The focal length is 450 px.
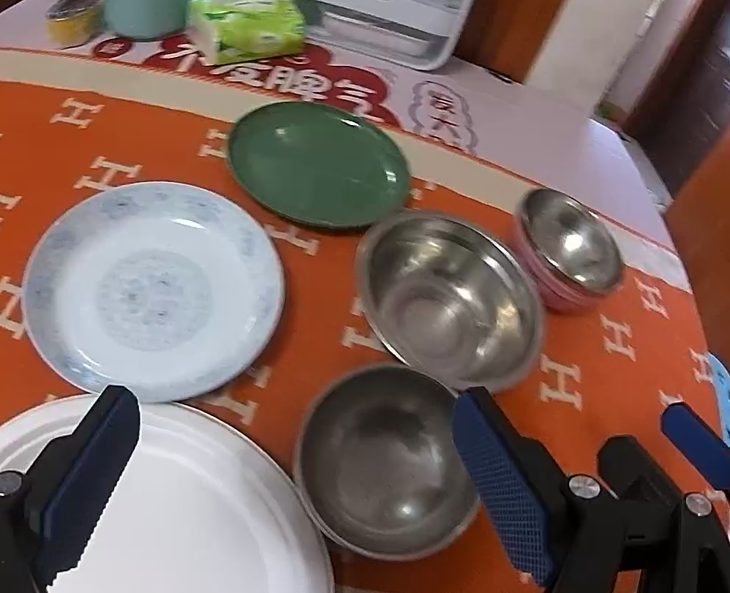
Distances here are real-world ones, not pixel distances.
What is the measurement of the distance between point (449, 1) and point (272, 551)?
2.077 feet

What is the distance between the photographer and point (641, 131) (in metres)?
2.756

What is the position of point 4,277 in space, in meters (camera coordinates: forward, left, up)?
(0.256, 0.265, 0.011)

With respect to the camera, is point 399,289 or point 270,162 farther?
point 270,162

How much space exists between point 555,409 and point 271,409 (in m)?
0.231

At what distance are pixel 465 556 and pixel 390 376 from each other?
139 mm

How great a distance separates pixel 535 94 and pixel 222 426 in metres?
0.739

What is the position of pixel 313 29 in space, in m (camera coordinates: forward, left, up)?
(0.566, 0.062, 0.384)

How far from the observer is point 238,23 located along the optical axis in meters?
0.448

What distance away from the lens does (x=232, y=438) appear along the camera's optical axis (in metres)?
0.243

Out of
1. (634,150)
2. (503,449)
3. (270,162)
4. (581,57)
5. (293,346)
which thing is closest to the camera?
(503,449)

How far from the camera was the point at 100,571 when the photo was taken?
18.4cm

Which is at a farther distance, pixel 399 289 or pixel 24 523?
pixel 399 289

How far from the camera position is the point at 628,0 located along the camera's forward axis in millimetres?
548

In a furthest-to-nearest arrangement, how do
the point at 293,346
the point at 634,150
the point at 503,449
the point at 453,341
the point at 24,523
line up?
the point at 634,150 → the point at 453,341 → the point at 293,346 → the point at 503,449 → the point at 24,523

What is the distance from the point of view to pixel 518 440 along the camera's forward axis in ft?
0.306

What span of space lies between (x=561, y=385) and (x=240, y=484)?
27.3cm

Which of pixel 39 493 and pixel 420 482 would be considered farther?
pixel 420 482

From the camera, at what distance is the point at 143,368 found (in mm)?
255

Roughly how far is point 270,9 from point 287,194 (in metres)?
0.303

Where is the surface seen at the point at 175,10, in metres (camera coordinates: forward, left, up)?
(0.466, 0.235, 0.378)

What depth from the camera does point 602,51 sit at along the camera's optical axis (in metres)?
0.640

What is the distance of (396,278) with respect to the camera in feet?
1.142
